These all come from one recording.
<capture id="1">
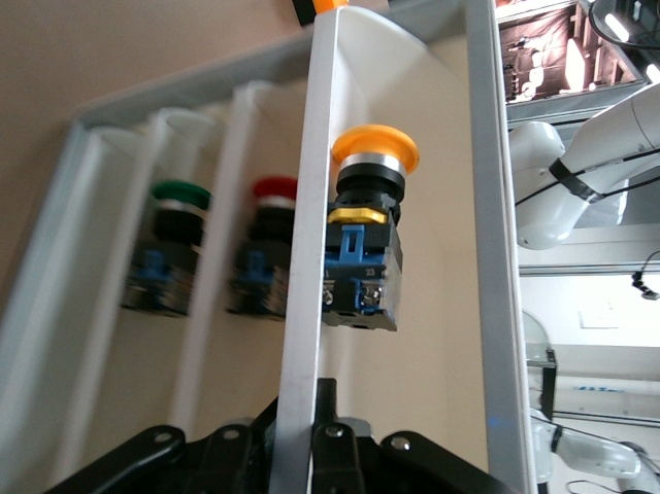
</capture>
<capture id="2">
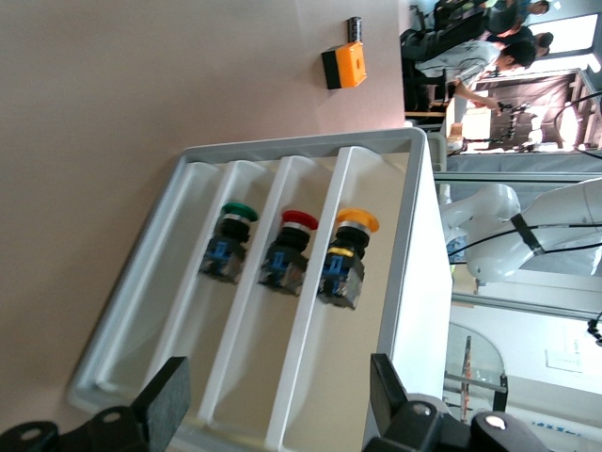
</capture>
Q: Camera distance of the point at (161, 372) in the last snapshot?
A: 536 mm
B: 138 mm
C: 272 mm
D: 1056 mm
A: B
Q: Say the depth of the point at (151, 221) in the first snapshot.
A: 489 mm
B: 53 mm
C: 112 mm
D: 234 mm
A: D
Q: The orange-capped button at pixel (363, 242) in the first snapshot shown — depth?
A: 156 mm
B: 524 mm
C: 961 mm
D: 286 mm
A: A
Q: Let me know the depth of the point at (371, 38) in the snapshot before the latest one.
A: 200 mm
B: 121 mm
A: A
